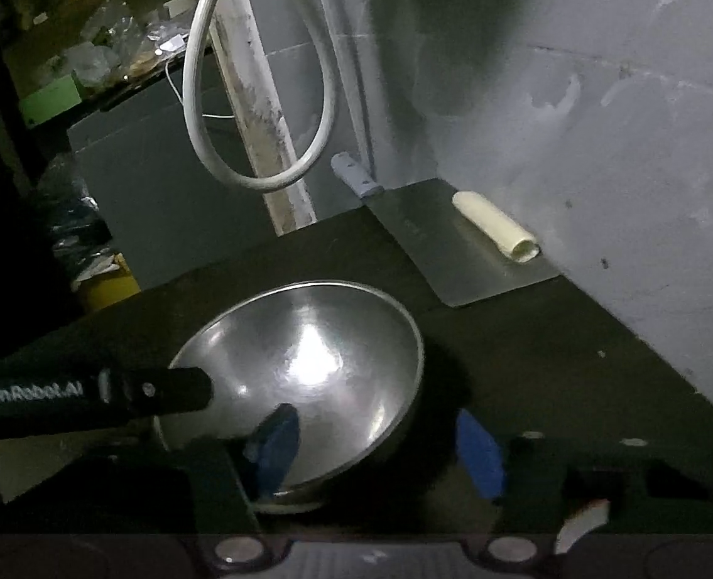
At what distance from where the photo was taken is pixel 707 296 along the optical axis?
0.164m

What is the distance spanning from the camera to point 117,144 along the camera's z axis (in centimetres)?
84.0

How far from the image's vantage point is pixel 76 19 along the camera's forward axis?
130.9 centimetres

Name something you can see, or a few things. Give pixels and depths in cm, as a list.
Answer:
- cream roll (497,227): 30.2 cm
- flat metal sheet (453,249): 31.7 cm

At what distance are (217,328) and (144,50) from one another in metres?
1.055

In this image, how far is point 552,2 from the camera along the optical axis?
7.20 inches

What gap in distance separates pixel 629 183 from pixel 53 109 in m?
1.819

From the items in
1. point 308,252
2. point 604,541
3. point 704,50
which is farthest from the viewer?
point 308,252

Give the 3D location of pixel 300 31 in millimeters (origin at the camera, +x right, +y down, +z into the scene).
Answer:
(-71, -316, 508)

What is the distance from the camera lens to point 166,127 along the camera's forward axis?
33.85 inches

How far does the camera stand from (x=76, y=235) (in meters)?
1.332

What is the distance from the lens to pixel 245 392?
20.9 cm

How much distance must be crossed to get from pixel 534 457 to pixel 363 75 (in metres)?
0.492

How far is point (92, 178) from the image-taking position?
0.853 metres

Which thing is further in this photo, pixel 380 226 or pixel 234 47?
pixel 234 47

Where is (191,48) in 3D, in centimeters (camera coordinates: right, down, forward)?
(-16.7, -24.0, 40.0)

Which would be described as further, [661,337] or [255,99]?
[255,99]

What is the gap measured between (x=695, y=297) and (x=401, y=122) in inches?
13.34
